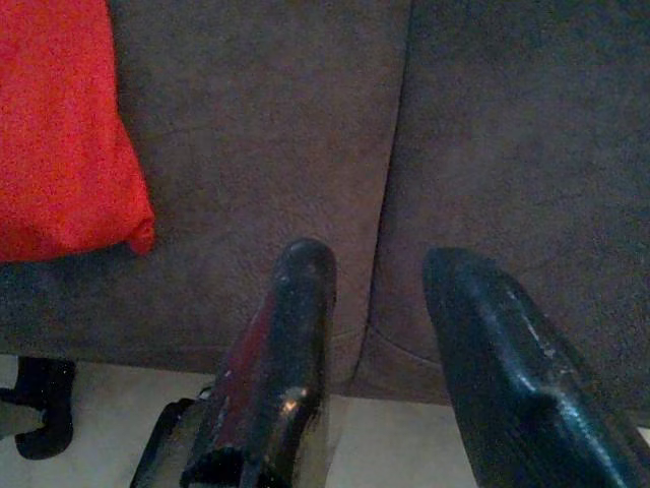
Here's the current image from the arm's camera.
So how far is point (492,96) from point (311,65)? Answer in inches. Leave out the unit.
4.7
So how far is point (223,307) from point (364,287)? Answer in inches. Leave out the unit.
3.5
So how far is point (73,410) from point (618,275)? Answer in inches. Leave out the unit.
28.8
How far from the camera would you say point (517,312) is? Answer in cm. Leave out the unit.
6.7
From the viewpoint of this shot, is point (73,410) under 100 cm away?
Yes
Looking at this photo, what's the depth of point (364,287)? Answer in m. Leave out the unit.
0.269
